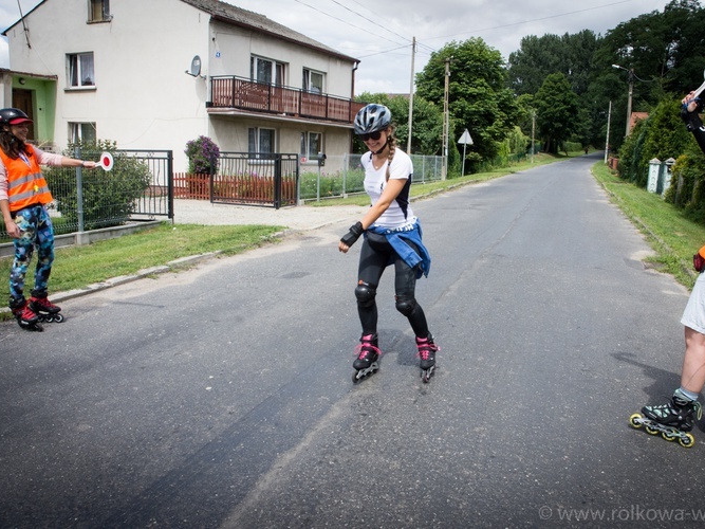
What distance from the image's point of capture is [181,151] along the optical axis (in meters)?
22.0

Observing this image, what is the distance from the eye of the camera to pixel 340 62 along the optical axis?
96.1ft

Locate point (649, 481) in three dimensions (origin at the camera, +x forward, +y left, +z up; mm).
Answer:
(3006, -1589, -1162)

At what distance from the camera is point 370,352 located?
4.35 metres

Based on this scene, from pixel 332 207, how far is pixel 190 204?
4.21 metres

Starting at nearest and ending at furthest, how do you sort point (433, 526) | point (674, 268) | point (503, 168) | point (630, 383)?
point (433, 526)
point (630, 383)
point (674, 268)
point (503, 168)

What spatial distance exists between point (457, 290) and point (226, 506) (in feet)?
15.7

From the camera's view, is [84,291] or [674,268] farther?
[674,268]

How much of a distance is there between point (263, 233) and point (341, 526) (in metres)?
9.11

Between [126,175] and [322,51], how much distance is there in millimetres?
18009

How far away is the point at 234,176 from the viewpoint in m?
17.1

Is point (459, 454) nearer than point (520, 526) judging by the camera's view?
No

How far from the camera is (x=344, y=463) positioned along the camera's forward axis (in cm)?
315

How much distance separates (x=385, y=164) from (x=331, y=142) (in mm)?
25473

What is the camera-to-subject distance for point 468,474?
304 cm

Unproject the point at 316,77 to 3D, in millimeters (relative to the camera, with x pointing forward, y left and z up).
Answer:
(28172, 1761, 9193)

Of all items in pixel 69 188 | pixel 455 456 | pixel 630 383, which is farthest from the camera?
pixel 69 188

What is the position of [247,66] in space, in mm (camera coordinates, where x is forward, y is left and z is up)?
(23163, 4215, 8001)

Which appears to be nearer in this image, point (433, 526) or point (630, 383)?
point (433, 526)

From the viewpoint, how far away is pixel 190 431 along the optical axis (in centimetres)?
352

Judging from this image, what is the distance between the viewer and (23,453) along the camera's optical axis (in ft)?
10.7

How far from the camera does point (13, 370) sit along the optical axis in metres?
4.50

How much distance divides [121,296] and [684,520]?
19.7ft
